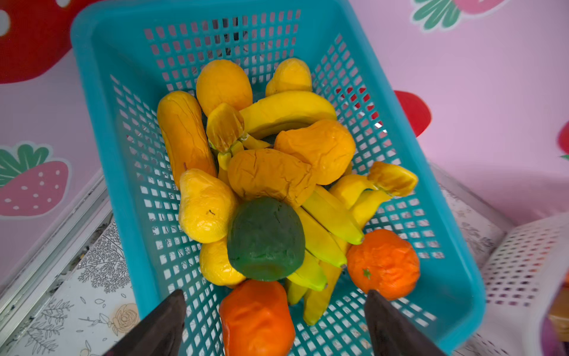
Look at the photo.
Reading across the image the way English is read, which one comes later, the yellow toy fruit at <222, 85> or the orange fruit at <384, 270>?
The orange fruit.

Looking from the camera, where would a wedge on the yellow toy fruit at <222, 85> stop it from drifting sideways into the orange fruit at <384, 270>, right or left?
Right.

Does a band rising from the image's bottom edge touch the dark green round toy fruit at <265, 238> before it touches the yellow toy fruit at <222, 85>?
Yes.

